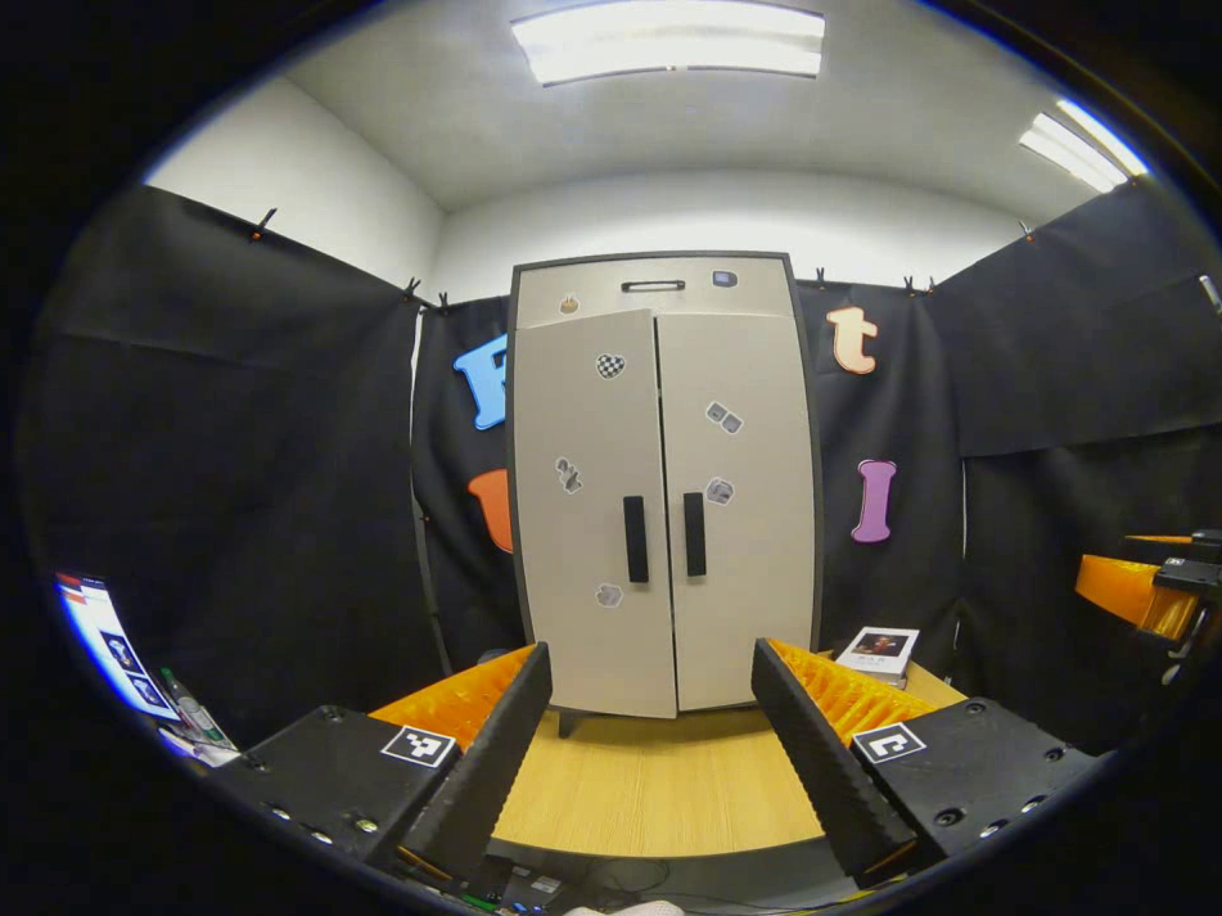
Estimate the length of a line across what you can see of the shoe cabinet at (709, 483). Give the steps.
True size ≈ 48.8 cm
Opposite edges: (513, 492), (817, 479)
Size in the image = √((817 − 513)² + (492 − 479)²) = 304 px
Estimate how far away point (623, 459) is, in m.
0.577
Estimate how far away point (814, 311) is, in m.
1.219
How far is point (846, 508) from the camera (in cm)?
118.1
